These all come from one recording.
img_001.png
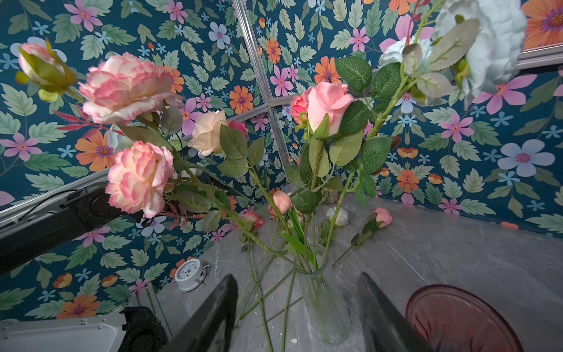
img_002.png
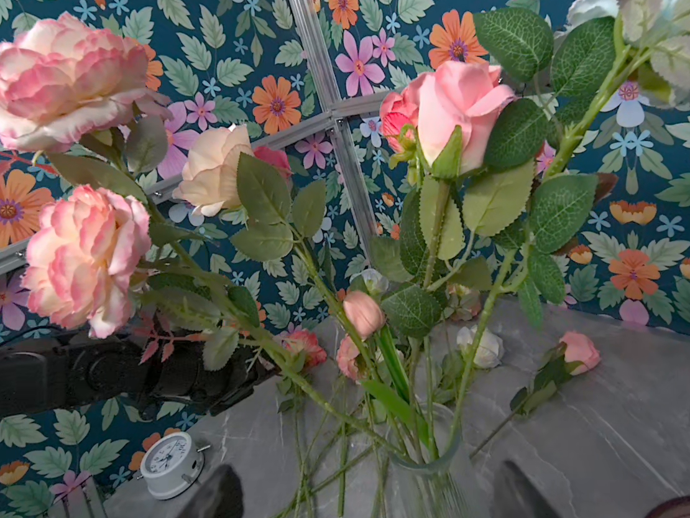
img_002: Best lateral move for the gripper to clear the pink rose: right.
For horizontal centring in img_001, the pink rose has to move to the right.
